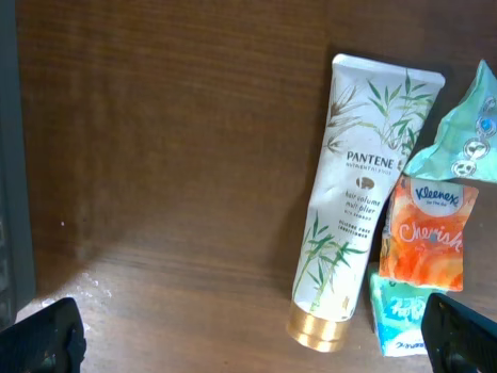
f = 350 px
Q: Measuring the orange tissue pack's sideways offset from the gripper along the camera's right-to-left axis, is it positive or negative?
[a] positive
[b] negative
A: [b] negative
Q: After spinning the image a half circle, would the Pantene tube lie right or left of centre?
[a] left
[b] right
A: [a] left
